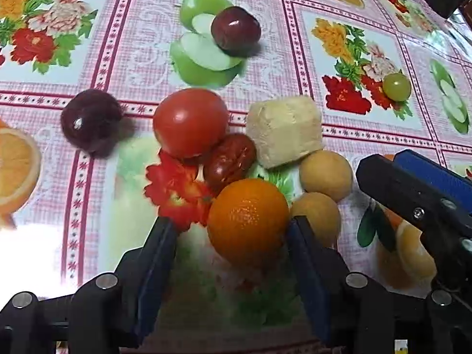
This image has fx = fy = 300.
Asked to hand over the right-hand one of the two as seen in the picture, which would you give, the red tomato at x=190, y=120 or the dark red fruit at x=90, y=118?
the red tomato
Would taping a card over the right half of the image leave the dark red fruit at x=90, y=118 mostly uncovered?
yes
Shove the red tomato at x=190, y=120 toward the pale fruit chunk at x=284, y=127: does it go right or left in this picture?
right
